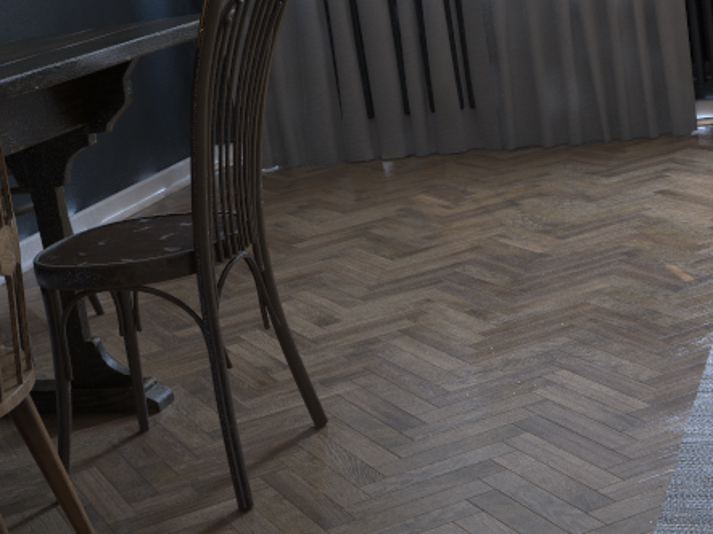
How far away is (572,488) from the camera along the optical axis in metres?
2.14

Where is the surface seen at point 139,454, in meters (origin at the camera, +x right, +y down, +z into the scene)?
(-0.38, 0.33, 2.52)

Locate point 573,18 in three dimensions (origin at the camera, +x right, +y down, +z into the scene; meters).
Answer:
(0.70, -0.80, 4.59)

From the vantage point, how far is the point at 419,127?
485cm

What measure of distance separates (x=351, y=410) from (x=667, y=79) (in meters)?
2.32

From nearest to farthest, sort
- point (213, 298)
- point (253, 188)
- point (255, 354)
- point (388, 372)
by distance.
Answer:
point (213, 298) < point (253, 188) < point (388, 372) < point (255, 354)

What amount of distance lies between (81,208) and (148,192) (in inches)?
15.7

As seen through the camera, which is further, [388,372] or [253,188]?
[388,372]

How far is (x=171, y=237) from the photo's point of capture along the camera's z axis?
2.33 metres

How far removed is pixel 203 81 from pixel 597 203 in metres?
1.96

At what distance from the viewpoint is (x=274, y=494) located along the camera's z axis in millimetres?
2268

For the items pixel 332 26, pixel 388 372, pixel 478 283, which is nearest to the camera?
pixel 388 372

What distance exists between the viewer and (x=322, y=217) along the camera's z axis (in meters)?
4.18

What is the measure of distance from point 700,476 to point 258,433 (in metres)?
0.80

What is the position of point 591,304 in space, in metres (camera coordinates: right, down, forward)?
(0.48, 0.08, 2.98)

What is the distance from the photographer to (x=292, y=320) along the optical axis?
3.19 meters

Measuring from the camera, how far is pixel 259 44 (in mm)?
2246

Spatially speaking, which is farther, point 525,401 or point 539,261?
point 539,261

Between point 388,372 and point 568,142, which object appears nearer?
point 388,372

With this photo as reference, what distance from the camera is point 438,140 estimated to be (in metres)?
4.87

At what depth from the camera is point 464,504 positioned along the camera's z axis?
2134 millimetres

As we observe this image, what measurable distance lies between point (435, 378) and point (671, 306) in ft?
1.78

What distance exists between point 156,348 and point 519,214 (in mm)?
1170
